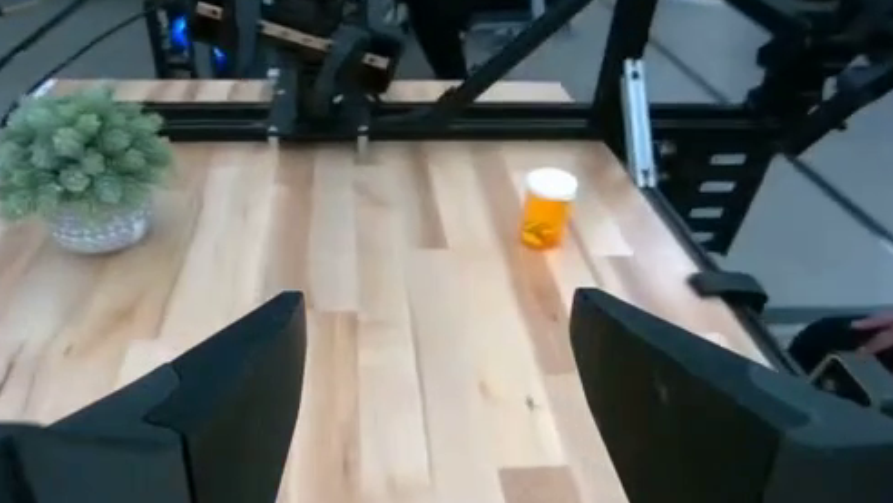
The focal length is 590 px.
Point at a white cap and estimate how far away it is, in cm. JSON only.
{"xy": [554, 184], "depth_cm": 54.5}
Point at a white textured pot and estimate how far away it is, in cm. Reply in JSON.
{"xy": [86, 236], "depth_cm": 50.6}
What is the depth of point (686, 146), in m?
0.77
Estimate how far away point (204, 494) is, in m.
0.06
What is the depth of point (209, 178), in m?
0.65
